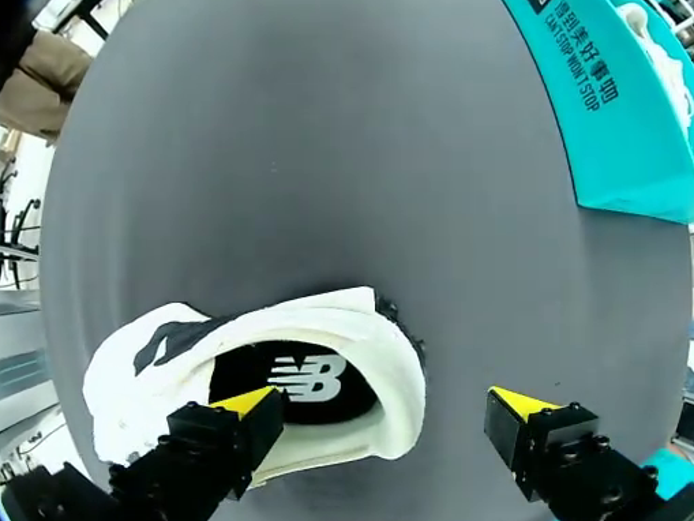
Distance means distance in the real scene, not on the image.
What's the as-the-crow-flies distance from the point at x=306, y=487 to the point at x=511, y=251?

~273 millimetres

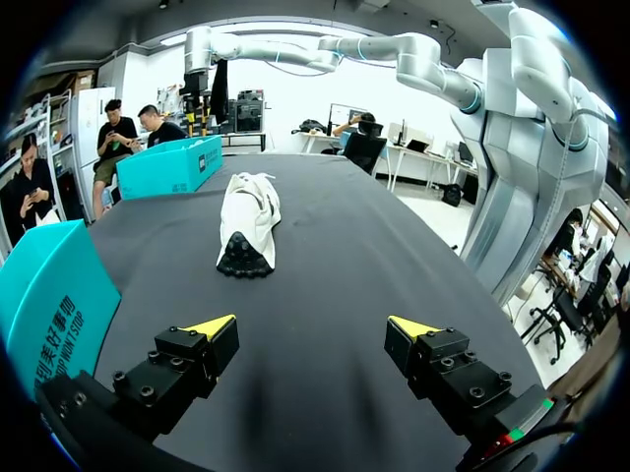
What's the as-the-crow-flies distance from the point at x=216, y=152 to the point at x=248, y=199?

~624 millimetres

